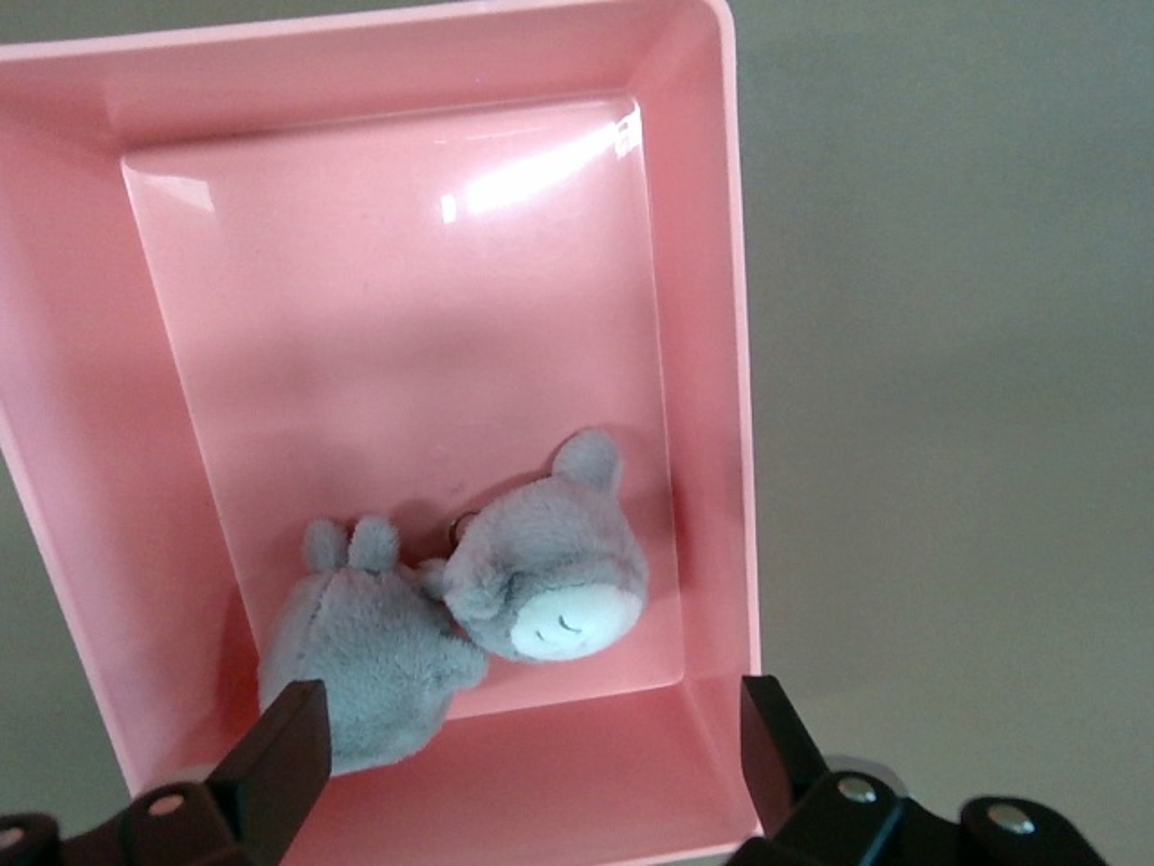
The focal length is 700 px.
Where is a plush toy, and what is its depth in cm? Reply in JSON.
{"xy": [357, 630], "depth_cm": 29.5}
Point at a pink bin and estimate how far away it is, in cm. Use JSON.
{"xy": [330, 266], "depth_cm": 30.1}
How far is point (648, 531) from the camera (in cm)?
35.3
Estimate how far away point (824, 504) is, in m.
0.356
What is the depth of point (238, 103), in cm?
24.7
